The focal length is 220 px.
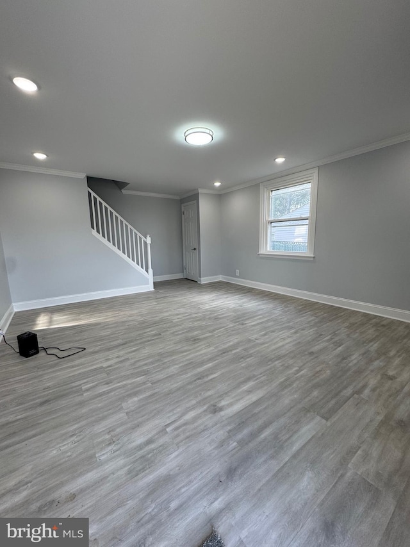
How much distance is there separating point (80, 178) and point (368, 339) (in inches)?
216

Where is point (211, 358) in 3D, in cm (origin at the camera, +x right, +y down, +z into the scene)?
(6, 88, 229)

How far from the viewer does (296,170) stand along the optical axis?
428 centimetres

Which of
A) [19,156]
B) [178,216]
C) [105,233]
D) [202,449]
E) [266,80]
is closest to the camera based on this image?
[202,449]

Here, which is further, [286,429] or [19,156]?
[19,156]

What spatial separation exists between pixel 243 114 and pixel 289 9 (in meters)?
1.07

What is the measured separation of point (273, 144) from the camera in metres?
3.15

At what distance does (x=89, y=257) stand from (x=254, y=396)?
4.21 metres

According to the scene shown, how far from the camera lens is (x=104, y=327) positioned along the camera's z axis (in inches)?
126

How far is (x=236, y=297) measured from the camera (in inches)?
183

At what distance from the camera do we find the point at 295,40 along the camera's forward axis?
150cm

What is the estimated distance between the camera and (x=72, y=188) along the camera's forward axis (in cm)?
432

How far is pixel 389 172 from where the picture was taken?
3172mm

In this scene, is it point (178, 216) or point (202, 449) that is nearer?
point (202, 449)

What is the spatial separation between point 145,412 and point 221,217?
5.31 m

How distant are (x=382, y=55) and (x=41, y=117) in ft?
10.2

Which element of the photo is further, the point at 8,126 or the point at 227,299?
the point at 227,299

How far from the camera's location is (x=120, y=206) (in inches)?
230

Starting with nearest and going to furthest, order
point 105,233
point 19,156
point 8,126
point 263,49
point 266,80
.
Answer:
point 263,49, point 266,80, point 8,126, point 19,156, point 105,233

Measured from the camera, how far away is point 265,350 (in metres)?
2.44

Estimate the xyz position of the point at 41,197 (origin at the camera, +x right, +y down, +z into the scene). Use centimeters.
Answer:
(-302, -140, 407)

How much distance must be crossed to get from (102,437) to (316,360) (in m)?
1.97

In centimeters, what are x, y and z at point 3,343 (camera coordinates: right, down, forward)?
(-256, 89, 280)
